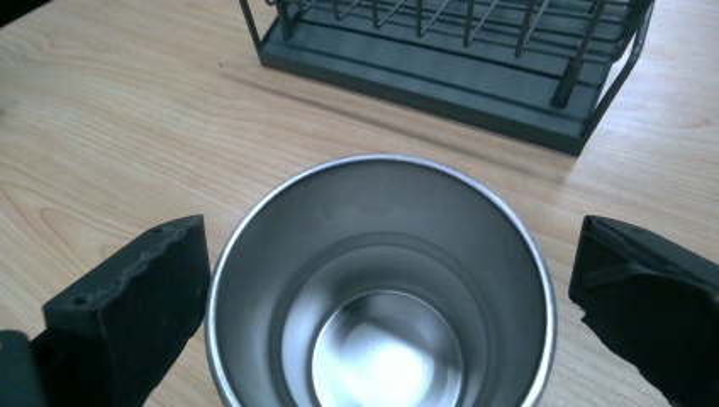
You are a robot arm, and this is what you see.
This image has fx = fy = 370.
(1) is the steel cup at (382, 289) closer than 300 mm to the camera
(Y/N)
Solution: Y.
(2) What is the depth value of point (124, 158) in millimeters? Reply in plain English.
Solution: Point (124, 158) lies at roughly 241 mm from the camera.
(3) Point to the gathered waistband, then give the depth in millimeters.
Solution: No gathered waistband in view, so I can't say.
